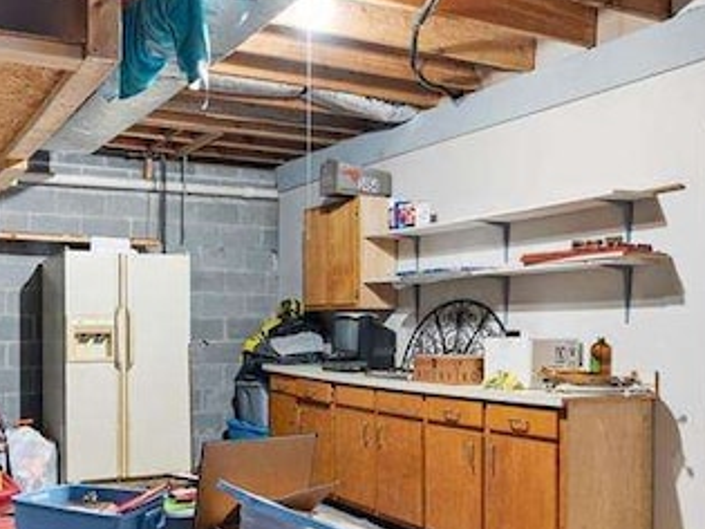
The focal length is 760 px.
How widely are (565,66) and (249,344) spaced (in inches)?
121

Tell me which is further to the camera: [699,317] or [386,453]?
[386,453]

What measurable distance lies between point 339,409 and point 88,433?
179 centimetres

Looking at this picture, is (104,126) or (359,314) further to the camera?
(359,314)

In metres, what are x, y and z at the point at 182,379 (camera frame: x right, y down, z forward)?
(-1.26, 0.86, 5.48)

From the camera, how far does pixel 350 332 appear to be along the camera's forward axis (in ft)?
17.5

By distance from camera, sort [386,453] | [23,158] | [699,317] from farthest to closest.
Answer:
[386,453] > [699,317] > [23,158]

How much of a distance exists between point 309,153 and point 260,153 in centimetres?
46

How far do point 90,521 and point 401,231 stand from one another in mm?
3001

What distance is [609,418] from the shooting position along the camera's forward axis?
361 cm

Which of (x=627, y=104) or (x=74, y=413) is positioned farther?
(x=74, y=413)

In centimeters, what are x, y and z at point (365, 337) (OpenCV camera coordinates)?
(8, 51, 528)

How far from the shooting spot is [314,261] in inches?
226

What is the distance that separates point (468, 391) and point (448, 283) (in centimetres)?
119

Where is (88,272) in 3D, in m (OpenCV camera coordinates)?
(-1.87, 0.05, 5.17)

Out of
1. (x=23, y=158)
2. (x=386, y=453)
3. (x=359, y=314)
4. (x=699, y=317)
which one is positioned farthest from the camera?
(x=359, y=314)

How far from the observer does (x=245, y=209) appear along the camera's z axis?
21.5 ft

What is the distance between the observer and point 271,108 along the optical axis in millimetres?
5082

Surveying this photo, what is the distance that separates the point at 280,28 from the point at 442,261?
6.13ft

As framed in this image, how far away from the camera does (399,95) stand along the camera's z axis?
16.3ft

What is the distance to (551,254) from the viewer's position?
395 cm

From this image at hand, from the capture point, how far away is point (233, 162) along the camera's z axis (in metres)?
6.49

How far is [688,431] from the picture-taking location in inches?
143
